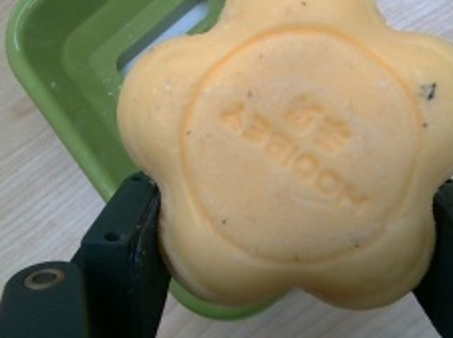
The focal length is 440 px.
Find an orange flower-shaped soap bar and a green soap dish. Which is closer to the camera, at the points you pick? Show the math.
Orange flower-shaped soap bar: at (303, 113), depth ≈ 6.4 cm
Green soap dish: at (107, 1), depth ≈ 15.2 cm
Depths: 6.4 < 15.2
Closer: orange flower-shaped soap bar
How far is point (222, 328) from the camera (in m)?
0.172
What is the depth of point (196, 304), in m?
0.134
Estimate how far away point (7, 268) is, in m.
0.187
